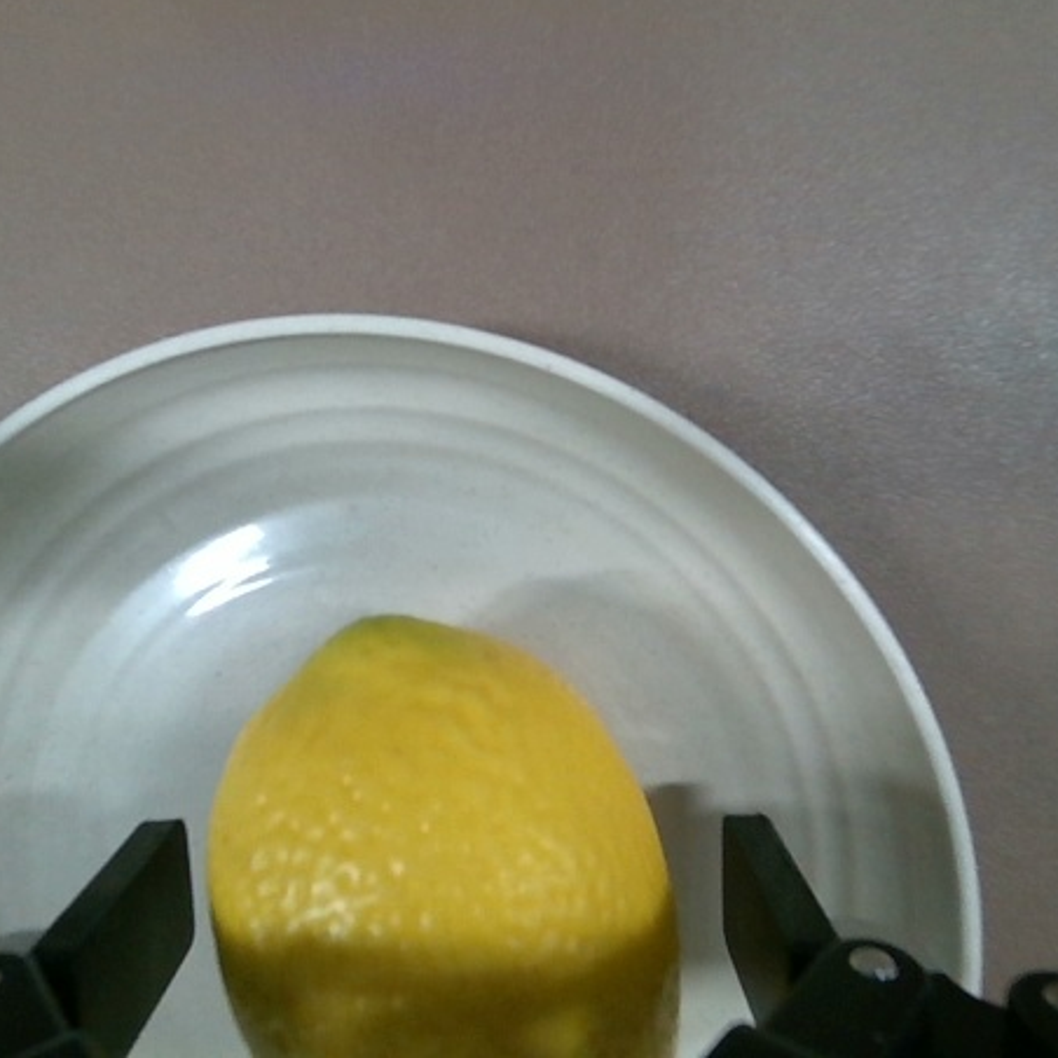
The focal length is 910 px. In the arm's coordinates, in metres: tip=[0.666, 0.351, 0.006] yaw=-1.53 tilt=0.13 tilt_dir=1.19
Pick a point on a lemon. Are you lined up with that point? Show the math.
Lemon: pixel (436, 871)
Going straight down, the gripper lands at: (459, 829)
Offset right in the picture: about 0.009 m, after correcting for the viewing angle (in raw pixels, the point is left of the landing spot)
Offset up in the picture: about 0.021 m, after correcting for the viewing angle (in raw pixels, the point is below the landing spot)
Picture right, in the arm's axes = (cos(yaw), sin(yaw)) = (cos(-1.53), sin(-1.53)) = (0.041, -0.999)
Picture up, in the arm's axes = (-sin(yaw), cos(yaw)) = (0.999, 0.041)
Move = offset right * picture right + offset up * picture up = 0.009 * (0.041, -0.999) + 0.021 * (0.999, 0.041) = (0.021, -0.008) m
Target = tip + move = (0.666, 0.351) + (0.021, -0.008) = (0.687, 0.343) m
Distance to move = sqrt(0.021^2 + (-0.008)^2) = 0.022 m
Lined up (within 0.02 m)? 0.022 >= 0.02, so no
